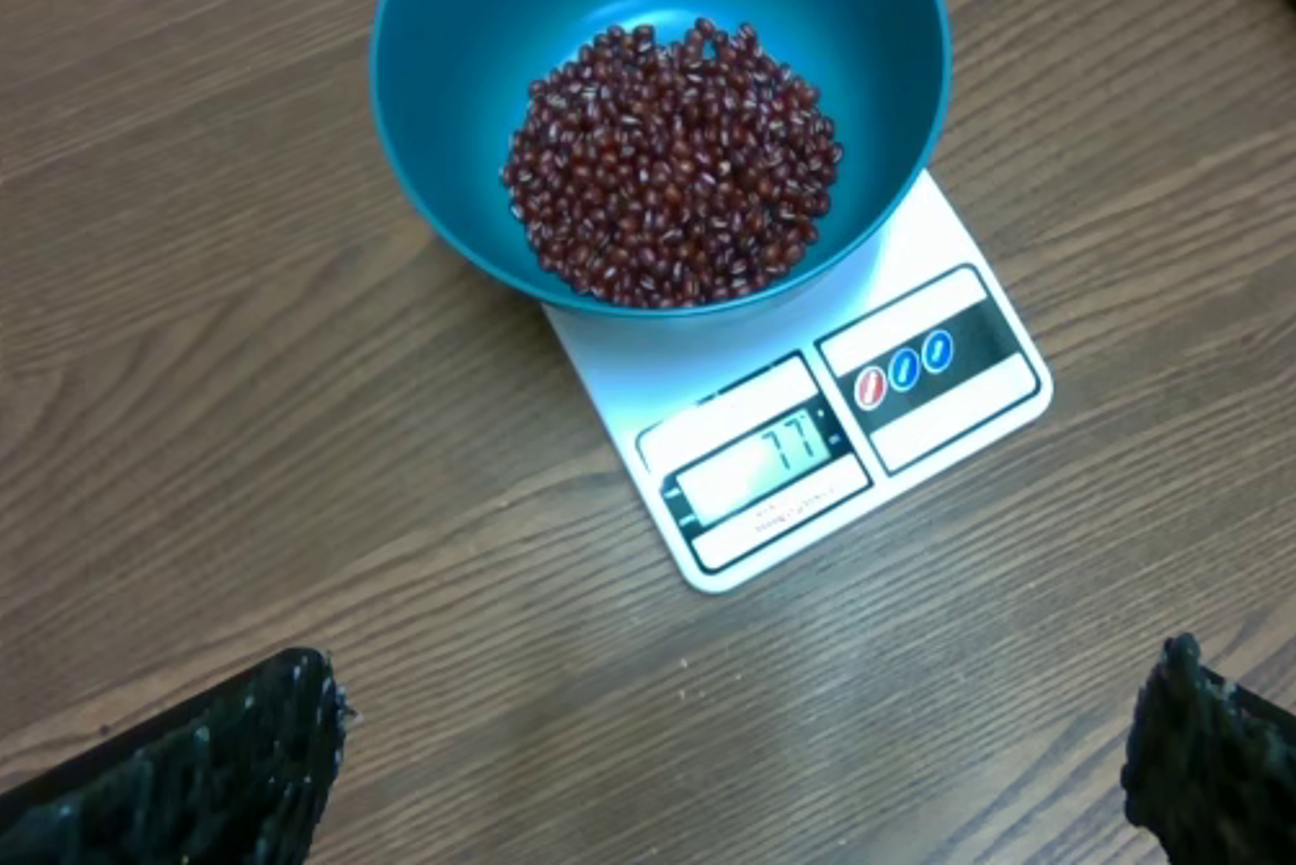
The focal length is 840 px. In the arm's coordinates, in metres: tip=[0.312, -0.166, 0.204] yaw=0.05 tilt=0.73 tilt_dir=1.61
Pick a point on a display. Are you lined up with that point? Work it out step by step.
Display: at (778, 453)
Where the gripper would land if lowered straight down: (734, 659)
Offset right in the image ≈ 0.015 m
Offset up in the image ≈ 0.071 m
Image right, in the arm's axes = (cos(yaw), sin(yaw)) = (cos(0.05), sin(0.05)) = (0.999, 0.050)
Image up, in the arm's axes = (-sin(yaw), cos(yaw)) = (-0.050, 0.999)
Move = offset right · image right + offset up · image up = 0.015 · (0.999, 0.050) + 0.071 · (-0.050, 0.999) = (0.011, 0.072) m
New position = tip + move = (0.312, -0.166) + (0.011, 0.072) = (0.323, -0.094) m
Distance to move = √(0.011² + 0.072²) = 0.073 m
Lined up (within 0.02 m)? 0.073 ≥ 0.02, so no
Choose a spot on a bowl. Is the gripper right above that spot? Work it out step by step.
Bowl: at (496, 3)
Where the gripper would land if lowered straight down: (734, 659)
Offset right in the image ≈ -0.084 m
Offset up in the image ≈ 0.212 m
Image right, in the arm's axes = (cos(yaw), sin(yaw)) = (cos(0.05), sin(0.05)) = (0.999, 0.050)
Image up, in the arm's axes = (-sin(yaw), cos(yaw)) = (-0.050, 0.999)
Move = offset right · image right + offset up · image up = -0.084 · (0.999, 0.050) + 0.212 · (-0.050, 0.999) = (-0.095, 0.208) m
New position = tip + move = (0.312, -0.166) + (-0.095, 0.208) = (0.217, 0.042) m
Distance to move = √((-0.095)² + 0.208²) = 0.229 m
Lined up (within 0.02 m)? 0.229 ≥ 0.02, so no
